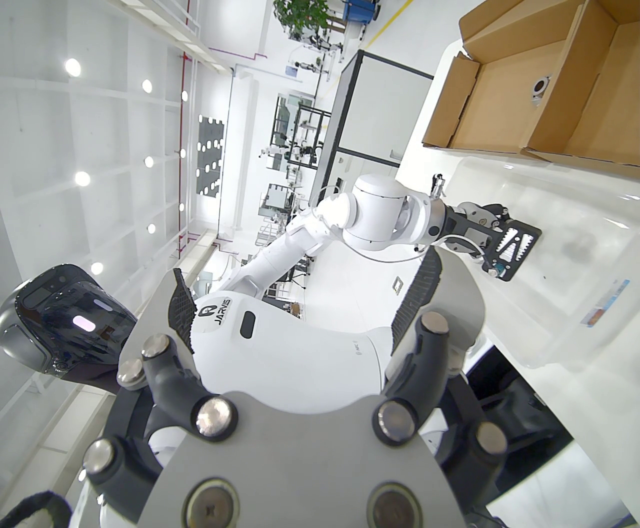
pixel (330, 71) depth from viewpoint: 186 in
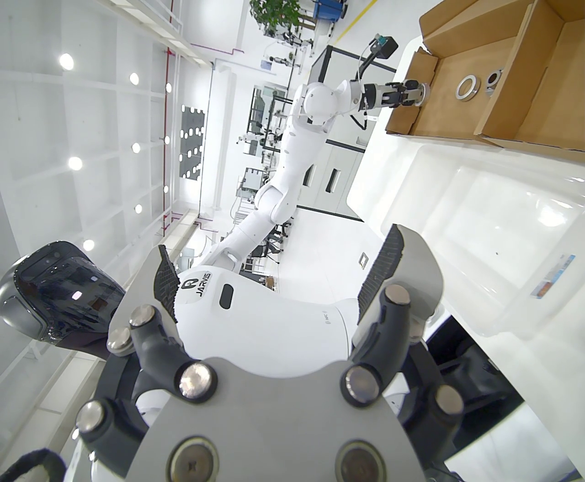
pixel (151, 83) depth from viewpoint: 188 in
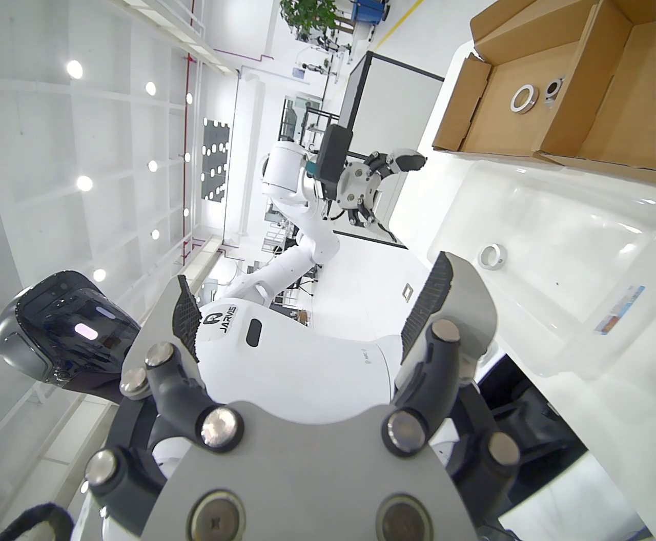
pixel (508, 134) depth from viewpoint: 18 in
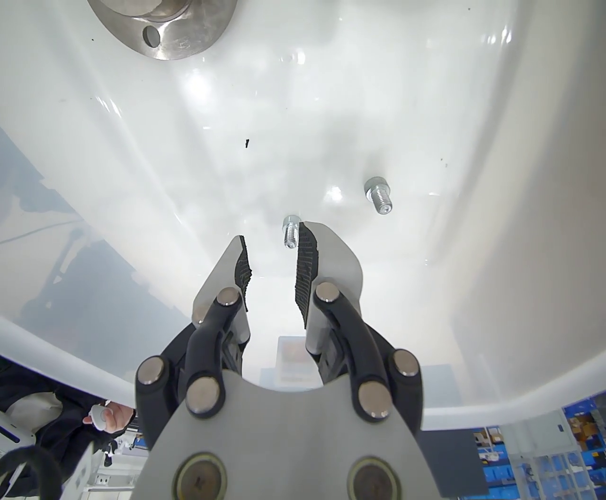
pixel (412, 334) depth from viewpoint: 10 in
